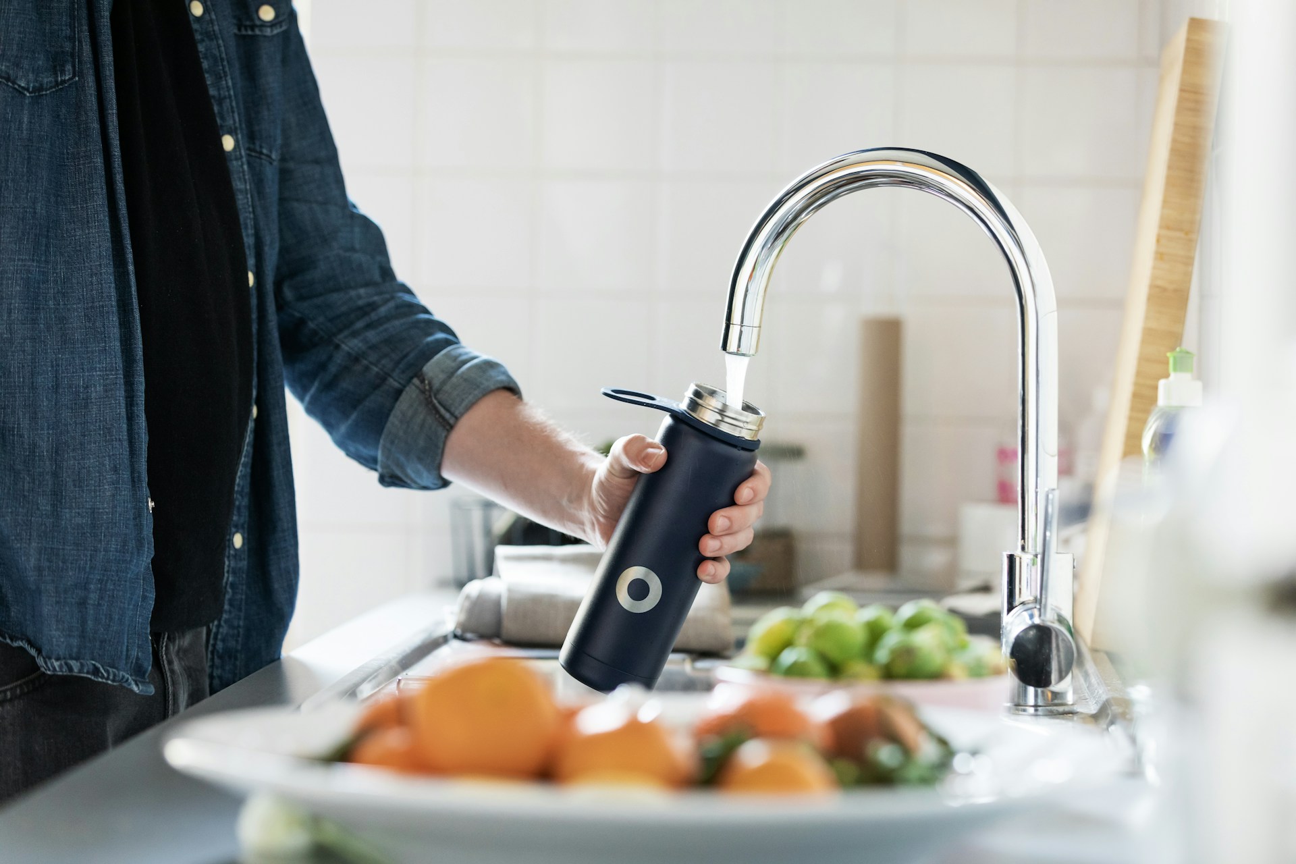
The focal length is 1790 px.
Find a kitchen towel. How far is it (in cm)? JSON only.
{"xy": [557, 596], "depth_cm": 174.2}
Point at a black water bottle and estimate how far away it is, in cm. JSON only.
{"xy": [660, 539], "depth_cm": 120.7}
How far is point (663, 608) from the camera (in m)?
1.208
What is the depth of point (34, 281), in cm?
138.6
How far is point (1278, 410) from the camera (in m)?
0.713
